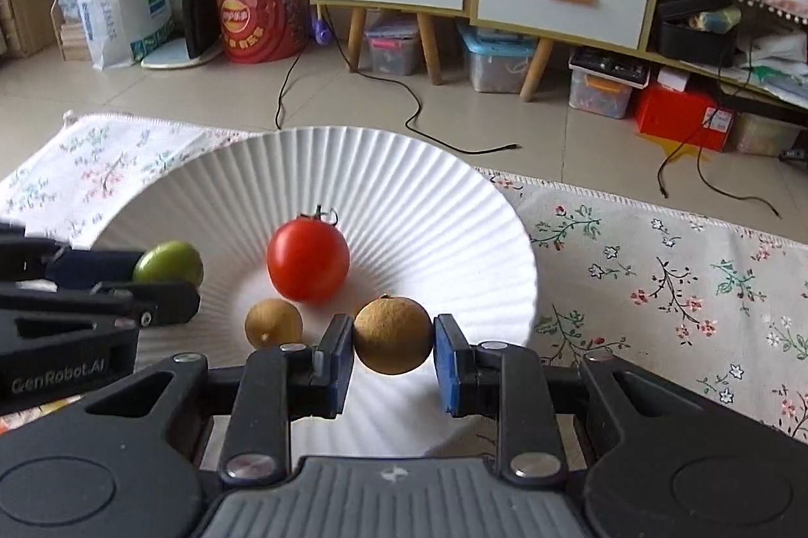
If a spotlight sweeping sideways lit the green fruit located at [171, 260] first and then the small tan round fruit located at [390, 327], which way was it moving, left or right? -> Right
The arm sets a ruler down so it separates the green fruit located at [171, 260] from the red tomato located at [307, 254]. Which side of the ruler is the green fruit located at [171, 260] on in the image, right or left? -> Left
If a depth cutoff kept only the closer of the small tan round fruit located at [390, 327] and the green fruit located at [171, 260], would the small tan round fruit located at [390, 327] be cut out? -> No
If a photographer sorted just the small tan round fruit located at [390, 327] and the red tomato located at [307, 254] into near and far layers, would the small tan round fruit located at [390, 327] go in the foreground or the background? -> The foreground
